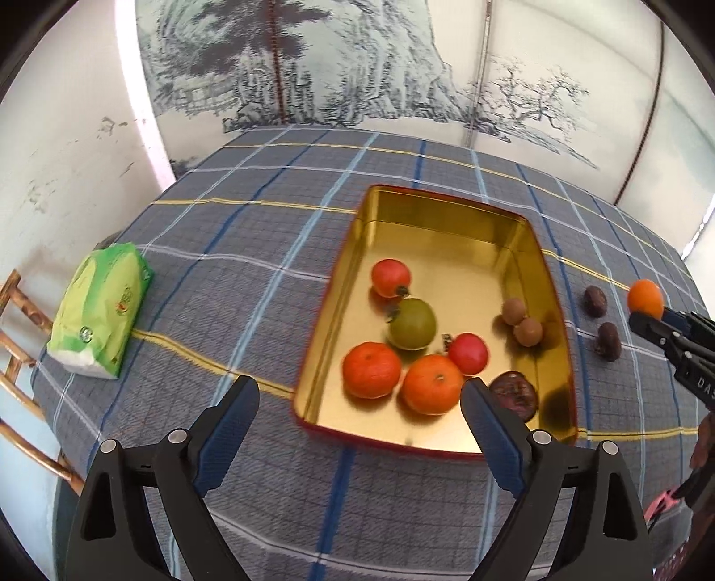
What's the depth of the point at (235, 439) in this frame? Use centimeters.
7.8 centimeters
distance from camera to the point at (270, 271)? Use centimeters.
25.0 centimeters
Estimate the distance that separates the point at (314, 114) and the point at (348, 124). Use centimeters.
9.5 centimeters
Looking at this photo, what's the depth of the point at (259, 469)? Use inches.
5.9 inches
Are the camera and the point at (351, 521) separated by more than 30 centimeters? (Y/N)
N
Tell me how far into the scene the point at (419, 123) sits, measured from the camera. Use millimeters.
566 millimeters
